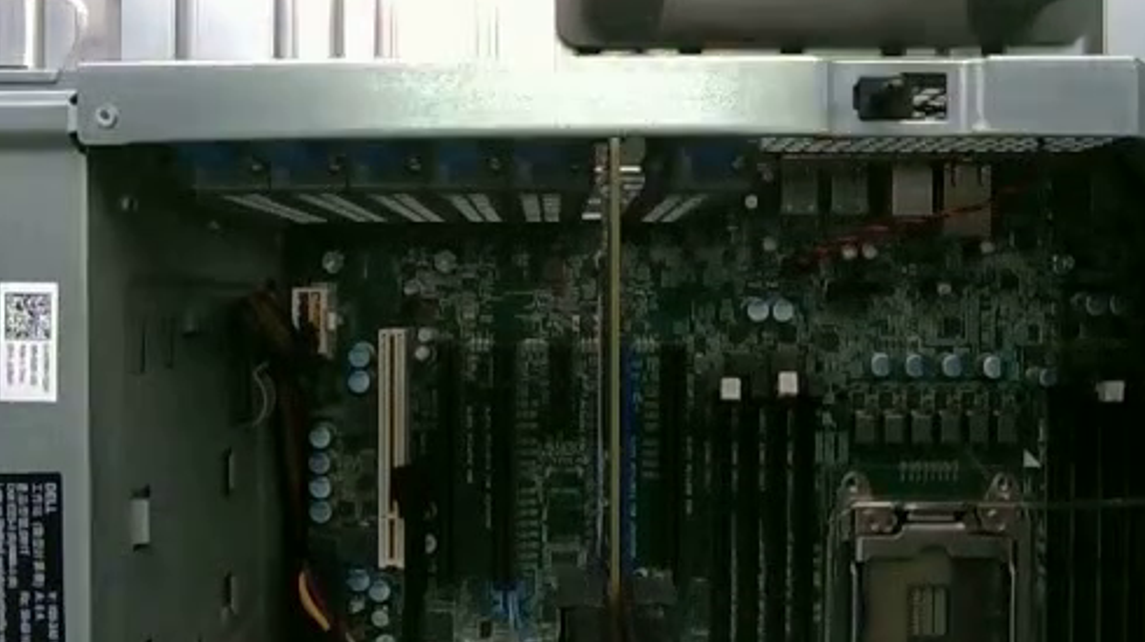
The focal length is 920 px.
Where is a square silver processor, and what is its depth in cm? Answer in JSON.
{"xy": [938, 582], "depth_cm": 33.6}
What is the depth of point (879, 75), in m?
0.191
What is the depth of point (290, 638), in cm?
32.6
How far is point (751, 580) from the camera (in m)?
0.338
